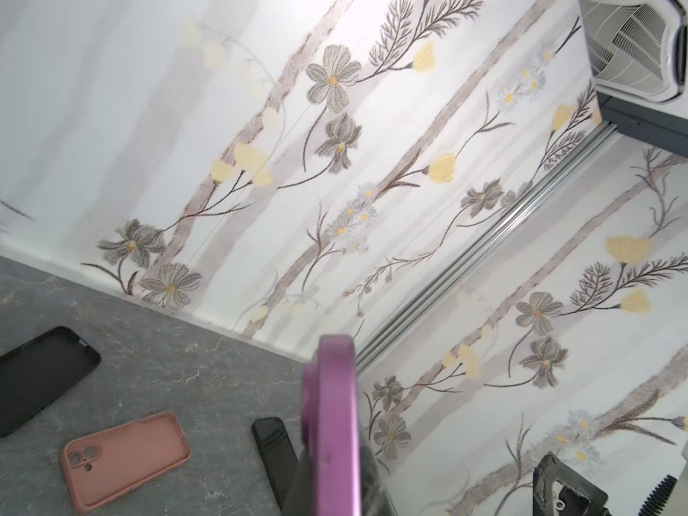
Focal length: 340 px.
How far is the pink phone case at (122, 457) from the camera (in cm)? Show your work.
Physical size ≈ 7.6 cm
Edges: (109, 429), (137, 487)
Size in the image = √((137 − 109)² + (487 − 429)²) = 64 px
Distance from the camera = focal length × physical size / size in the image = 340 × 7.6 / 64 = 40.4 cm
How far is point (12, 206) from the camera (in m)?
0.502
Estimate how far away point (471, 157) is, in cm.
78.7
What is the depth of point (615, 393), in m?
0.670
